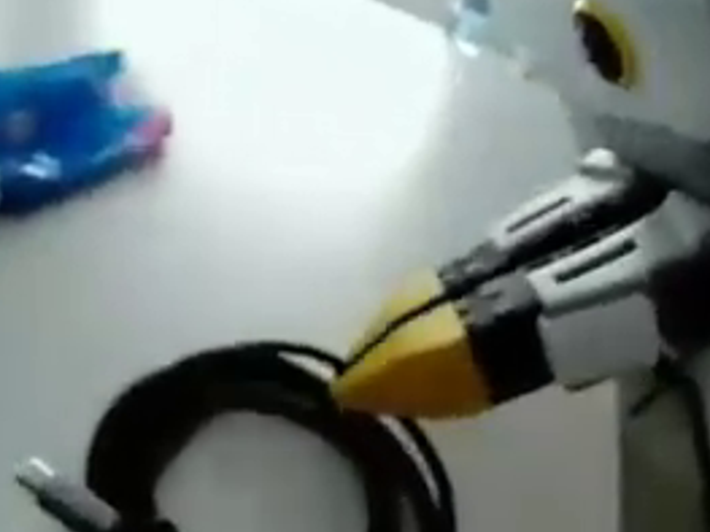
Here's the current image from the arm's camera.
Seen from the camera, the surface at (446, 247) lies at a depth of 13.2 in.
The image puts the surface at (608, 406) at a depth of 10.8 in.
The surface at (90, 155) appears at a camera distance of 10.0 in.
